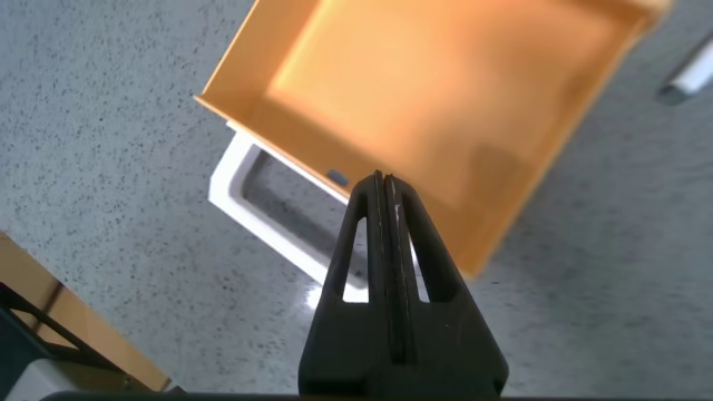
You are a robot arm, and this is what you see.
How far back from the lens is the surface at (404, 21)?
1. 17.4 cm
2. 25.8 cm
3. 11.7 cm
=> 2
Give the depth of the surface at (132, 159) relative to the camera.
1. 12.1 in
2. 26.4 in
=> 1
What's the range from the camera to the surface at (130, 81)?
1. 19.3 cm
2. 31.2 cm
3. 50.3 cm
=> 2
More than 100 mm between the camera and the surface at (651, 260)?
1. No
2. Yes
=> 2
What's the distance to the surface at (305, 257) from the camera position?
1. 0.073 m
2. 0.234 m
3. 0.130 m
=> 2
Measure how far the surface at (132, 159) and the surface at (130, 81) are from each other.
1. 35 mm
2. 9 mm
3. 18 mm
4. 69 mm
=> 4
